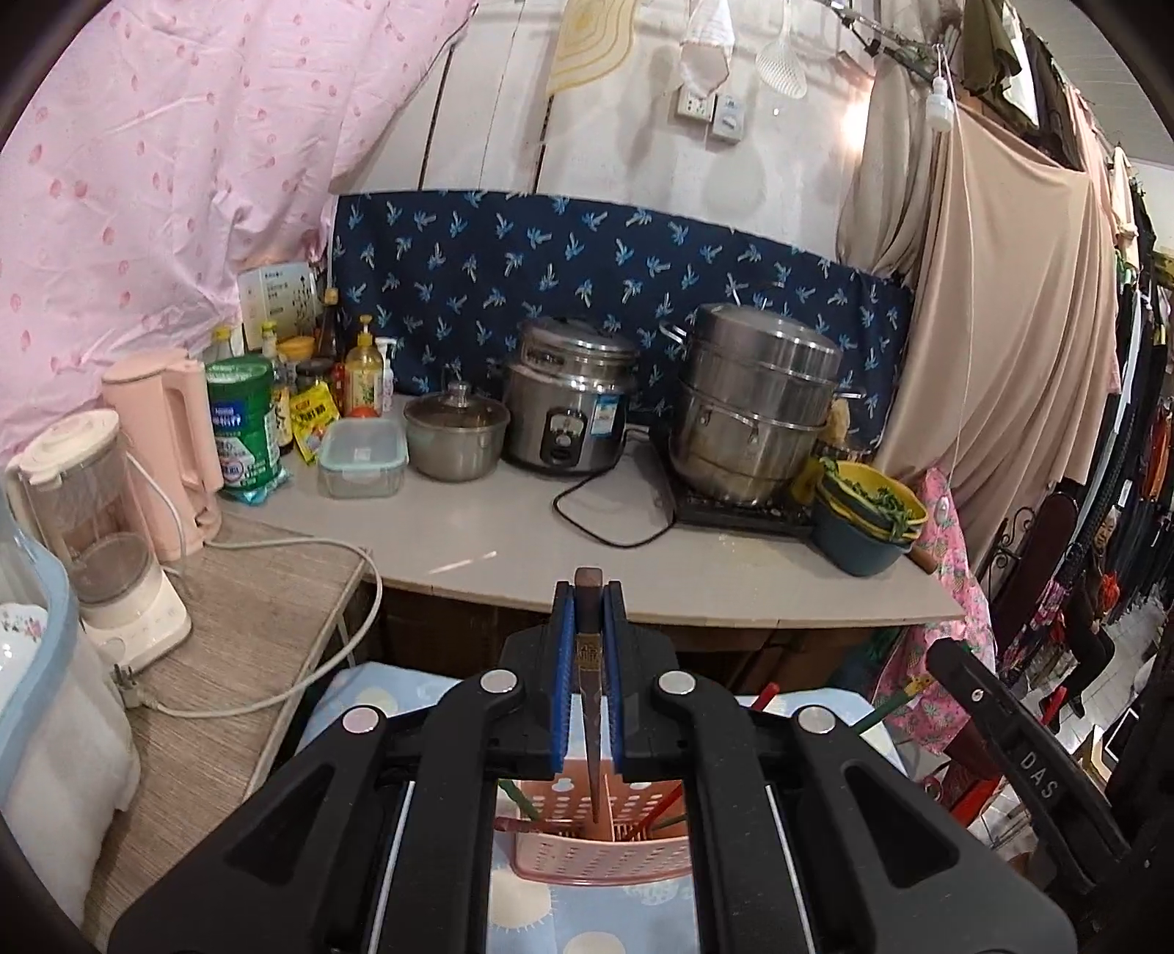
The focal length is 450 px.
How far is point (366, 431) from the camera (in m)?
0.714
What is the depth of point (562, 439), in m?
0.776
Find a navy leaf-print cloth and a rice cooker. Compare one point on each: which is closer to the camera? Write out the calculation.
Navy leaf-print cloth: at (446, 269), depth: about 90.5 cm
Rice cooker: at (569, 376), depth: about 74.4 cm
Compare the depths: 74.4 < 90.5
Closer to the camera: rice cooker
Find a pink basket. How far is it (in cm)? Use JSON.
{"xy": [593, 856], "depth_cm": 22.2}
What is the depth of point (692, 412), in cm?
75.1
